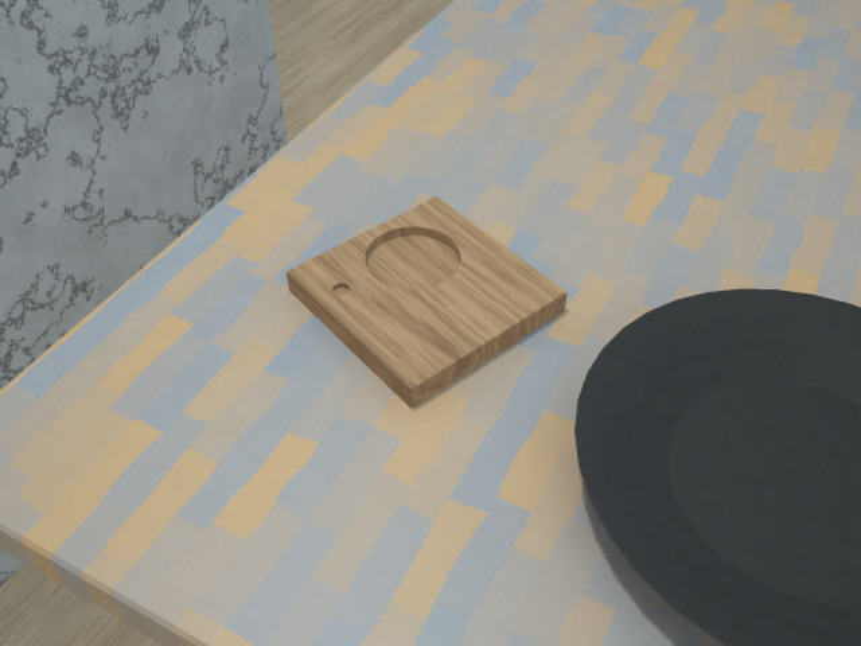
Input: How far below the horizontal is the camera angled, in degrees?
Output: About 45 deg
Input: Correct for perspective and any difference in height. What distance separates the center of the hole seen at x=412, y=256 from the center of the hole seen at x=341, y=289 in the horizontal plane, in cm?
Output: About 4.6 centimetres
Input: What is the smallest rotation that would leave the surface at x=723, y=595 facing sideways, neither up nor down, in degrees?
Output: About 62 deg
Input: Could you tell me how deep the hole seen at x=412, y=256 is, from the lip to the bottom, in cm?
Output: About 0.7 centimetres
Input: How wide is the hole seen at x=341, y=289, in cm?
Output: About 0.9 centimetres
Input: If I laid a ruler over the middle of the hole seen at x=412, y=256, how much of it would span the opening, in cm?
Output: About 5.3 centimetres
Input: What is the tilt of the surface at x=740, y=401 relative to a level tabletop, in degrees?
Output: About 0 deg
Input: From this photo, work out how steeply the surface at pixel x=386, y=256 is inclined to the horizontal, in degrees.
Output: About 0 deg
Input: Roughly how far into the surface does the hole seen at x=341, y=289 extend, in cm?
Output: About 0.3 centimetres
